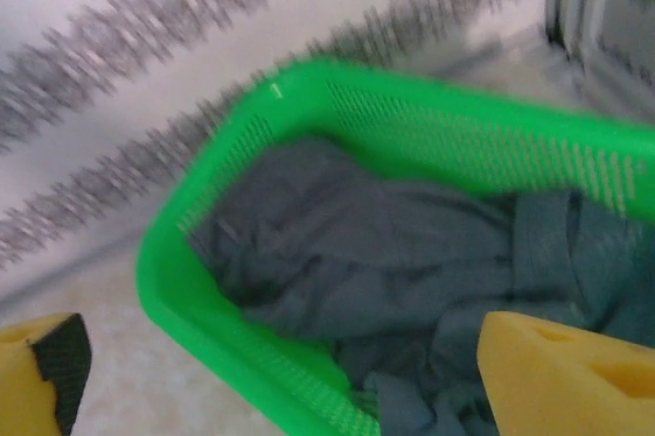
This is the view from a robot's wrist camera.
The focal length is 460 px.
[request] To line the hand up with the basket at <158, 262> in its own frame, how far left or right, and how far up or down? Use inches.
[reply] 4.1 inches left, then 6.7 inches down
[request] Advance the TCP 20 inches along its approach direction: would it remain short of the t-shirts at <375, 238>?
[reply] no
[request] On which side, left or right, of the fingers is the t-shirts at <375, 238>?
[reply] right
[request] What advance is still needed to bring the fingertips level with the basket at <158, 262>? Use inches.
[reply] roughly 9.5 inches
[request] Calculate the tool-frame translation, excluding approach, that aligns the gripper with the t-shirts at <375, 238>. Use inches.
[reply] 3.0 inches right, then 5.6 inches down
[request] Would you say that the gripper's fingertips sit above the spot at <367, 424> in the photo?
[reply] yes
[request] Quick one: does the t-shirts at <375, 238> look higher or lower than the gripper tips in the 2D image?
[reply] higher
